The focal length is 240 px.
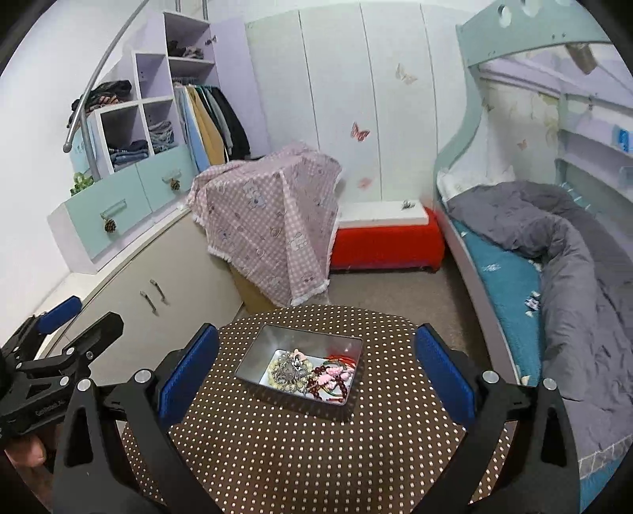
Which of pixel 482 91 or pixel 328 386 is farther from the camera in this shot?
pixel 482 91

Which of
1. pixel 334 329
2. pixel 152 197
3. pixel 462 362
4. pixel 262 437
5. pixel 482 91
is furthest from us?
pixel 482 91

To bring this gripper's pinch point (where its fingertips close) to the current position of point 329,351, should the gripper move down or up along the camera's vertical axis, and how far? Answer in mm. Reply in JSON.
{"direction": "down", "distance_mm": 94}

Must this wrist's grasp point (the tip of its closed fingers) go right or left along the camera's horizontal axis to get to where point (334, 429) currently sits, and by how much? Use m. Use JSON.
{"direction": "right", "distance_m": 0.022}

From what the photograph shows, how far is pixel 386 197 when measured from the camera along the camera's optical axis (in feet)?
5.282

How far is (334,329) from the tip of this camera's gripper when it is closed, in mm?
273

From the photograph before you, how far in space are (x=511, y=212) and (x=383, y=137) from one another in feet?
2.958

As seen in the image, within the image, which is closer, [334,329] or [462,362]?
[462,362]

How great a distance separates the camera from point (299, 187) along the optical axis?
1038mm

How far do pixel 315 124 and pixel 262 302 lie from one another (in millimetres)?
1152

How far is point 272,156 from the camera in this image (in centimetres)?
130.6

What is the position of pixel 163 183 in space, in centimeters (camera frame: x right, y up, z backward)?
(-69.4, 34.1, -92.3)

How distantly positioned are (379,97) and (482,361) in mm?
1568

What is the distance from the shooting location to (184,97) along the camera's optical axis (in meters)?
0.929

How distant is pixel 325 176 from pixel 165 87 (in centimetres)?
104.6

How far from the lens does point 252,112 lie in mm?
1345

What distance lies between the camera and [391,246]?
1411 millimetres

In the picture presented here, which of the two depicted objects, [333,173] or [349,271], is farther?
[349,271]

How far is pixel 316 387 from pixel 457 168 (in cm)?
160.5

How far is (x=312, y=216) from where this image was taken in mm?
1165

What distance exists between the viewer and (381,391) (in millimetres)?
283

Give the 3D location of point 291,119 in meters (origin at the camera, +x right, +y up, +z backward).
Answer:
(-0.159, 0.906, -1.416)

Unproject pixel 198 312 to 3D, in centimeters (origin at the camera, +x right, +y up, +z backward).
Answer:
(-55.1, -25.2, -103.4)

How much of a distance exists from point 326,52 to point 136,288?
1607 mm

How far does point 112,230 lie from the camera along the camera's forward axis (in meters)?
0.656

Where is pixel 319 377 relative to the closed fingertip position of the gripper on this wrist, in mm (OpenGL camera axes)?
(4, -128, -179)

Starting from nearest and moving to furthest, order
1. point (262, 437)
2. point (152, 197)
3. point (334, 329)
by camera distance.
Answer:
point (262, 437) < point (334, 329) < point (152, 197)
